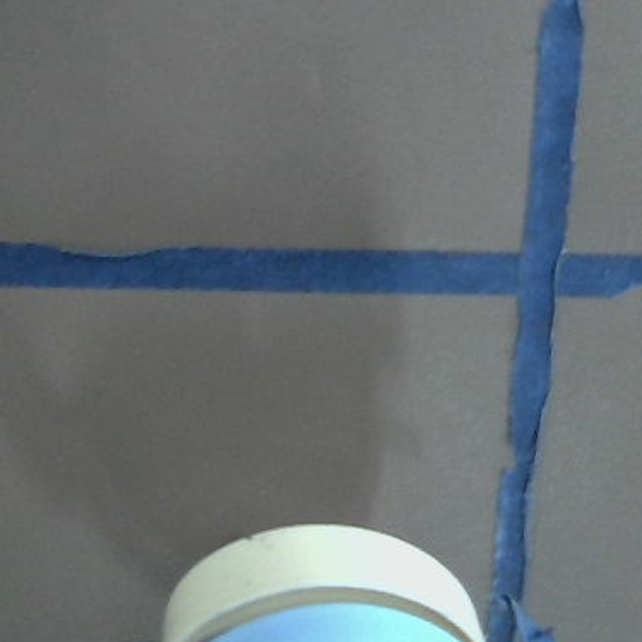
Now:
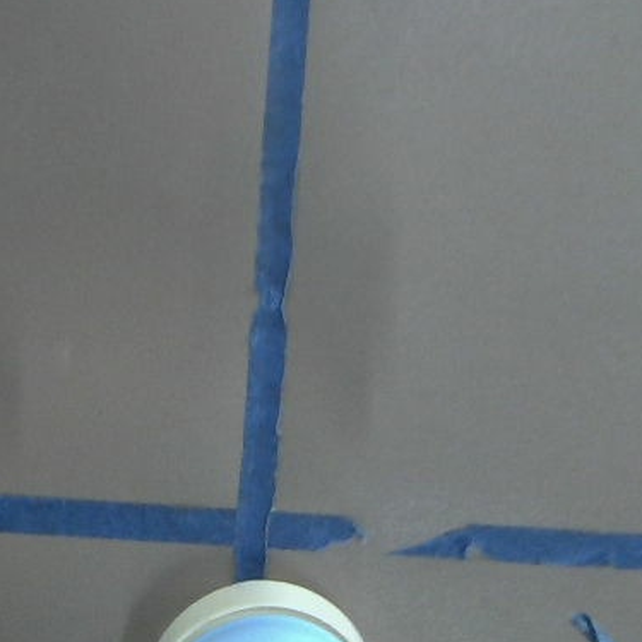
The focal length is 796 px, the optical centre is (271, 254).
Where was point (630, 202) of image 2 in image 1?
out of view
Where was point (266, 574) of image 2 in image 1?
[554, 325]
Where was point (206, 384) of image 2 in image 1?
[484, 103]
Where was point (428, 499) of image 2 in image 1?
out of view
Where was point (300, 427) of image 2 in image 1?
[597, 151]
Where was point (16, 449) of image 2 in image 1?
[259, 193]
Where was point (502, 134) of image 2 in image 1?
out of view
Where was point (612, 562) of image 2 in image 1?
out of view
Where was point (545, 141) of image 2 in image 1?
out of view
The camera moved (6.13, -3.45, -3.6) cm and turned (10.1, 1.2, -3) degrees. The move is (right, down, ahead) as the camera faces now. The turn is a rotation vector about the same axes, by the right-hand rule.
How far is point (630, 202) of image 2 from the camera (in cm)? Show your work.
In image 1: out of view, so can't triangulate
Depth by eye ≈ 22.1 cm
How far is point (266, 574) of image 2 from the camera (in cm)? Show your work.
In image 1: (554, 325)
Lens distortion: small
With the camera's turn undone = (554, 325) rotated by (-10.1, -1.2, 3) degrees = (537, 484)
Shift in x = 537 - 266 = 271 px
Pixels from centre = 537 - 271 = 266 px
Depth = (focal length · move right - pixels from centre · move ahead) / shift = (796 · 6.13 - 266 · (-3.6)) / 271 = (4879.48 - (-957.6)) / 271 = 5837.08 / 271 = 21.5 cm
